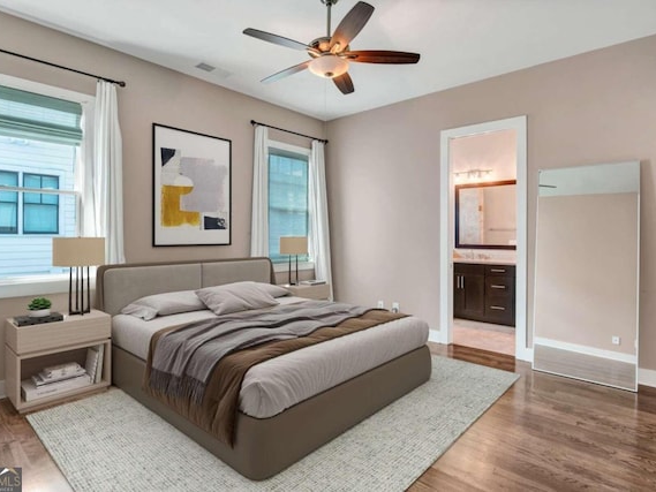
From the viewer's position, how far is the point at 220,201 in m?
4.55

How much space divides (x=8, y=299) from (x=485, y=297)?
572 cm

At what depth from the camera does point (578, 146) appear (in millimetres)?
3891

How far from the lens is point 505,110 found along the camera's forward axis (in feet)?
14.2

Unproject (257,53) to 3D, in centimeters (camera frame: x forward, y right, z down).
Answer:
(381, -71, -193)

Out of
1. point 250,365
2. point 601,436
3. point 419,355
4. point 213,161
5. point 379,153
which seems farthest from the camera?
point 379,153

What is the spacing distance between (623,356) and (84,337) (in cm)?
466

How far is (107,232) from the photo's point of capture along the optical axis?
11.6ft

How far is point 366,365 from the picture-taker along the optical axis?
2738mm

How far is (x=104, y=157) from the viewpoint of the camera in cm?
350

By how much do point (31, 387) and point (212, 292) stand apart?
1.56 metres

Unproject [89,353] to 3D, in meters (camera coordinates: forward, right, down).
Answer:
(3.25, -2.07, 0.93)

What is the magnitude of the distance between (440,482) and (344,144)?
4.72 metres

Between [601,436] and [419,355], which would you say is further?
[419,355]

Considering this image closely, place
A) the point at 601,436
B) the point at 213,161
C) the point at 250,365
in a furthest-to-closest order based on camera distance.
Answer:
the point at 213,161, the point at 601,436, the point at 250,365

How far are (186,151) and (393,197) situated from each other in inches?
108

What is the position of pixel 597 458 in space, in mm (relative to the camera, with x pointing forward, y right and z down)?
(2337, 1613, 1271)

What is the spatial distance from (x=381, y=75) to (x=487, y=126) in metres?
1.35

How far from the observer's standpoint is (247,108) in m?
4.91

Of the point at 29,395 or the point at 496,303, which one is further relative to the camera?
the point at 496,303

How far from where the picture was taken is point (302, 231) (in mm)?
5753

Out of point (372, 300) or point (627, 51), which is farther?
point (372, 300)

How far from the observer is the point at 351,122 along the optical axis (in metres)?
5.74
